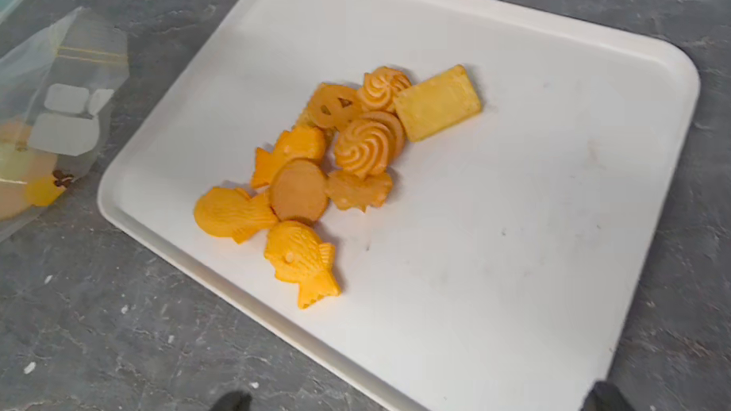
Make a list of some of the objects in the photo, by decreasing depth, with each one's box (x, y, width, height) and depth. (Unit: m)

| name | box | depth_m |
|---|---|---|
| orange spiral cookie | [358, 67, 54, 43] | 0.391 |
| yellow rectangular cracker | [394, 65, 88, 77] | 0.379 |
| orange fish-shaped toy | [250, 125, 78, 64] | 0.379 |
| orange fish-shaped toy | [194, 187, 85, 57] | 0.368 |
| round orange cookie | [268, 159, 60, 64] | 0.368 |
| orange spiral cookie | [333, 116, 65, 62] | 0.356 |
| orange fish-shaped toy | [265, 220, 75, 89] | 0.344 |

